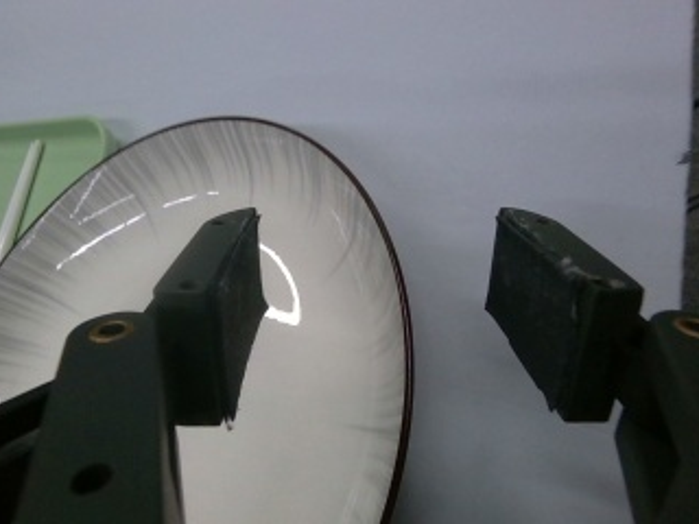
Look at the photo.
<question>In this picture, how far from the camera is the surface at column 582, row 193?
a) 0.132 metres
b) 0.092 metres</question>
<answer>a</answer>
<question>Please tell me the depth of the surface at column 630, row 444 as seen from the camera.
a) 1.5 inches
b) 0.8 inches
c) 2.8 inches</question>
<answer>c</answer>
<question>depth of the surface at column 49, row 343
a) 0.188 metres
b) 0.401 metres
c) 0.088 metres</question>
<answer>a</answer>
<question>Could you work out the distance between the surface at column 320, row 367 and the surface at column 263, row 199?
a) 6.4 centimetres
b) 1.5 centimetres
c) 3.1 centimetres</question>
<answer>a</answer>
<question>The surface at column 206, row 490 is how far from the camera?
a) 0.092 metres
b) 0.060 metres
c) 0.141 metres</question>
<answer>c</answer>
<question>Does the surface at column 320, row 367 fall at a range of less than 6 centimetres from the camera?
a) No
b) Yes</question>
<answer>a</answer>
